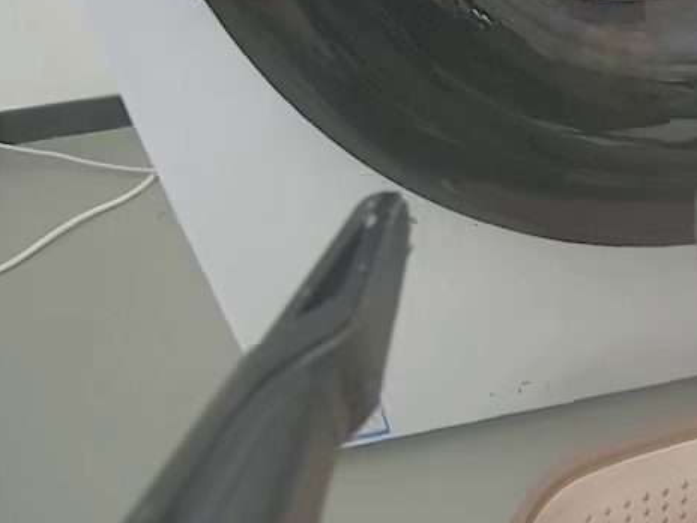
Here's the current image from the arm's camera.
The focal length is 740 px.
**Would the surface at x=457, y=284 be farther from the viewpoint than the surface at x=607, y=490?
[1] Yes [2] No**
[1] Yes

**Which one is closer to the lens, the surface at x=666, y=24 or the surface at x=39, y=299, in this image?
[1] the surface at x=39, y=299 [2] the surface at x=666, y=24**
[2] the surface at x=666, y=24

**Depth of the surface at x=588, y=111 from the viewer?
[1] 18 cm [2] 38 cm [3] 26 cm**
[2] 38 cm

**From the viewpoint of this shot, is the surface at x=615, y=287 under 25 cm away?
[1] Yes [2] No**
[2] No

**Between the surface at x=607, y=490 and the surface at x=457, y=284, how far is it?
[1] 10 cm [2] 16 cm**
[2] 16 cm

